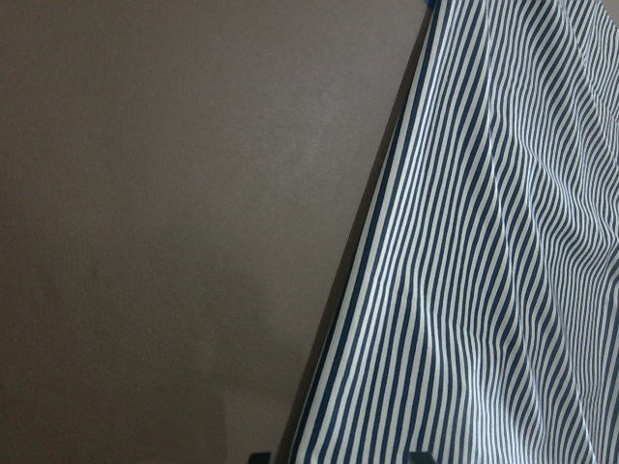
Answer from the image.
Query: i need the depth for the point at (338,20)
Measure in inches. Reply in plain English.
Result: Depth: 8.5 in.
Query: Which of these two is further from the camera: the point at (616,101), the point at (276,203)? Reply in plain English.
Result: The point at (616,101) is farther.
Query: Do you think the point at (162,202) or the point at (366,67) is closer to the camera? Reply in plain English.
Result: Pretty sure it's the point at (162,202).
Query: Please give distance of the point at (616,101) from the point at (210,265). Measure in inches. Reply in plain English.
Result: Looks like 16.6 in.
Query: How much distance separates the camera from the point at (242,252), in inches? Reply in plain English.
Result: Estimated at 6.9 in.
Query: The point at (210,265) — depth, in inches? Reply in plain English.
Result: The camera is 6.6 in from the point at (210,265).
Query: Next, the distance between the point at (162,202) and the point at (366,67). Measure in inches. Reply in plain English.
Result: My estimate is 5.0 in.
